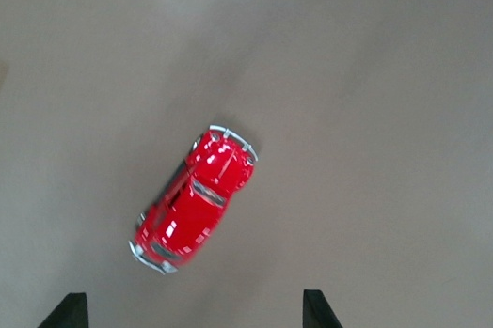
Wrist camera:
Operator: Am I, at my fingertips, closer than 130 mm to the toy at pixel (x=195, y=200)?
A) No
B) Yes
Robot: B
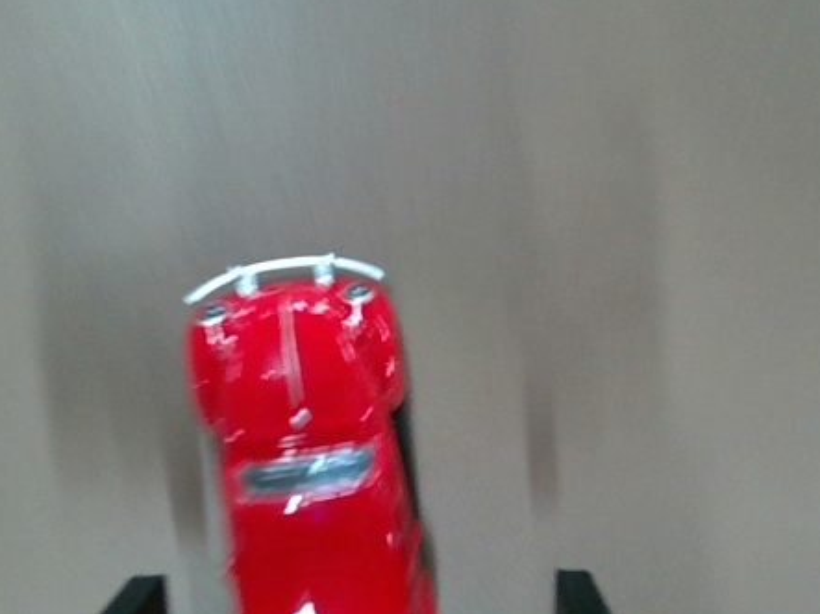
Operator: Am I, at my fingertips, closer than 17 mm to the red beetle toy at pixel (x=313, y=500)?
A) Yes
B) No
Robot: B
